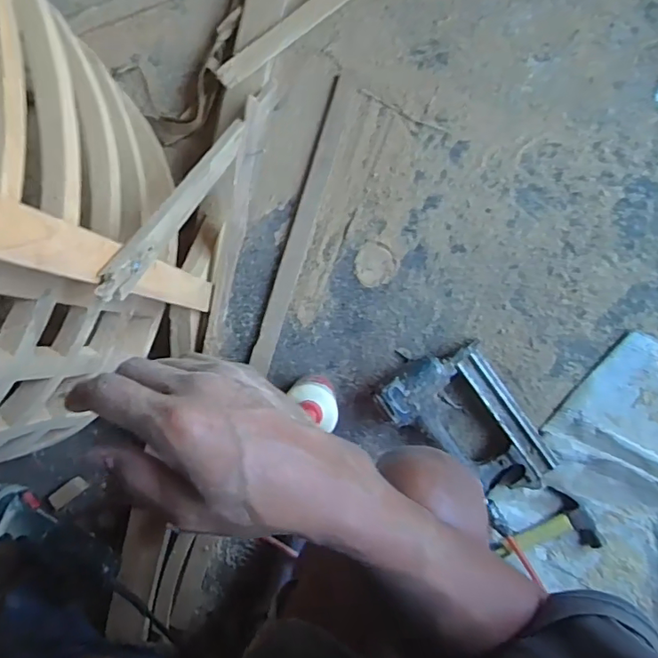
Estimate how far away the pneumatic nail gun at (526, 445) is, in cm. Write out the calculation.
Opposite edges: (419, 357), (509, 485)
Physical size ≈ 21.1 cm
Size in pixels = sqrt((509 - 419)^2 + (485 - 357)^2) = 156 px
Focal length ≈ 530 px
Distance from the camera = focal length * physical size / size in pixels = 530 * 21.1 / 156 = 71.7 cm
